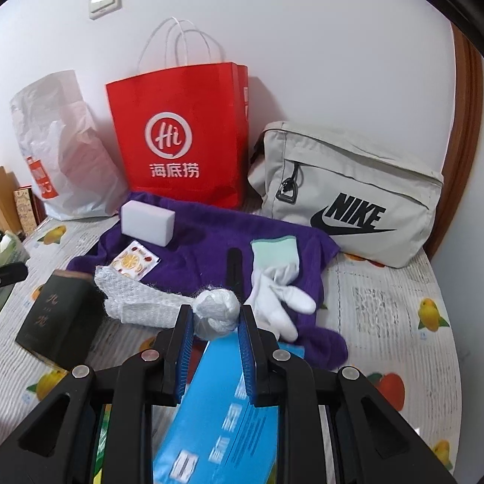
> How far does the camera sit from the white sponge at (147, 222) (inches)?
It's about 13.1 inches away.
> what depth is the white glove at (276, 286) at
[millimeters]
Its depth is about 252 millimeters.
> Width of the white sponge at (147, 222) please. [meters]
0.059 meters
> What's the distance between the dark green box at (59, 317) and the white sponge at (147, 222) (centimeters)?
The distance is about 18.8 centimeters.
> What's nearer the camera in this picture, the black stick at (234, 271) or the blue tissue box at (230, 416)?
The blue tissue box.
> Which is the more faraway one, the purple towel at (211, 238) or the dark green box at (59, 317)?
My answer is the purple towel.
